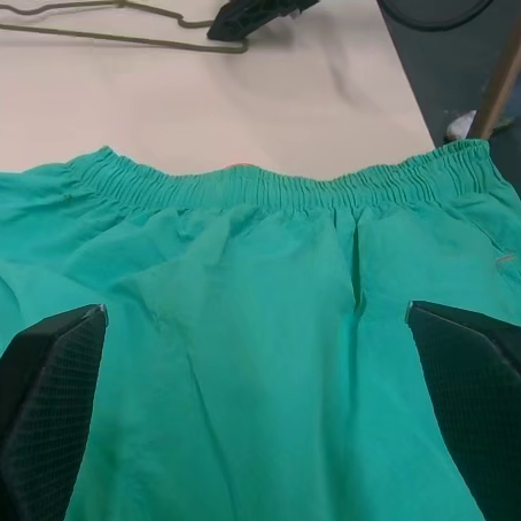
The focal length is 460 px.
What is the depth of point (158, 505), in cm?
14.4
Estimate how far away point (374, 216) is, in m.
0.21
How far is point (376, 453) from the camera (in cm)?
14.9
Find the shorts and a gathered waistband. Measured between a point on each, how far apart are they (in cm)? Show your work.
Shorts: at (264, 415), depth: about 15.5 cm
Gathered waistband: at (458, 169), depth: about 21.8 cm
Difference across the image: about 14.1 cm
Depth difference = 21.8 - 15.5 = 6.3 cm
Total distance = sqrt(difference across the image^2 + depth difference^2) = sqrt(14.1^2 + 6.3^2) = 15.4 cm
